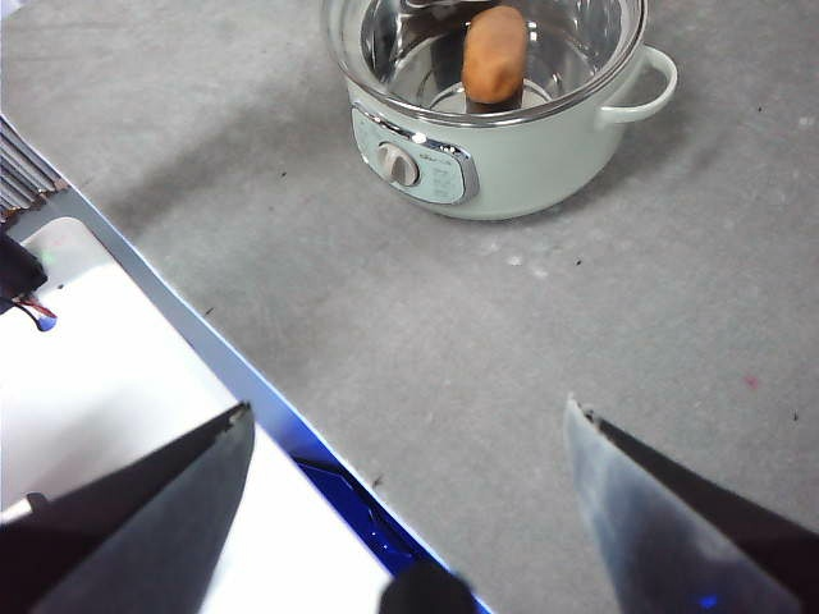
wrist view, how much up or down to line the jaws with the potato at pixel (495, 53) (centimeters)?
up by 9.3
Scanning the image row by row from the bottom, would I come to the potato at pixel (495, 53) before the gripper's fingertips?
no
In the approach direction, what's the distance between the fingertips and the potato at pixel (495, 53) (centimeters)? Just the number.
40.0
